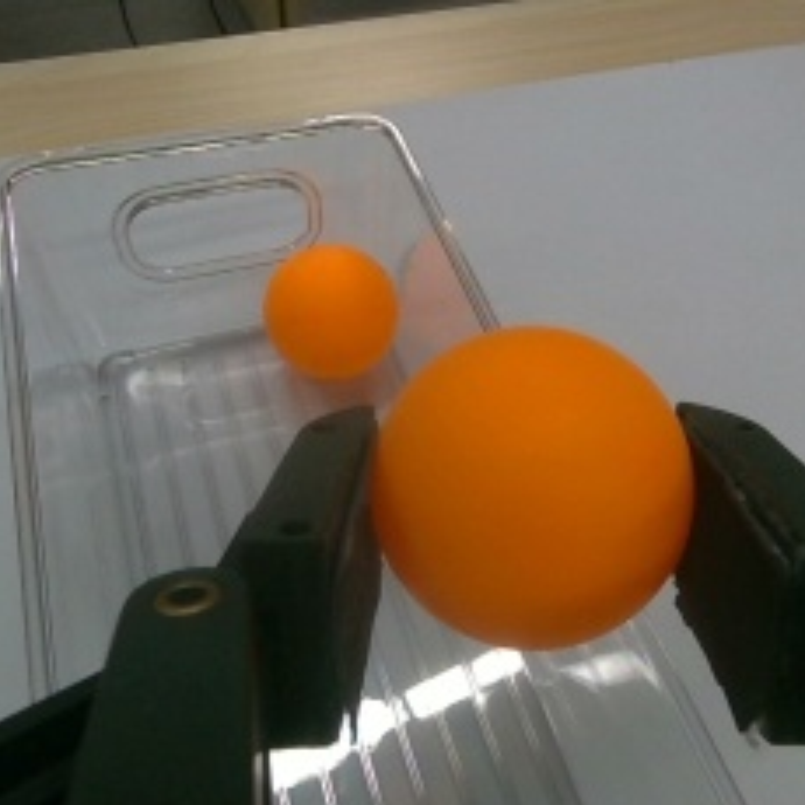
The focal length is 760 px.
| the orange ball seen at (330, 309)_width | 1.5 inches. |
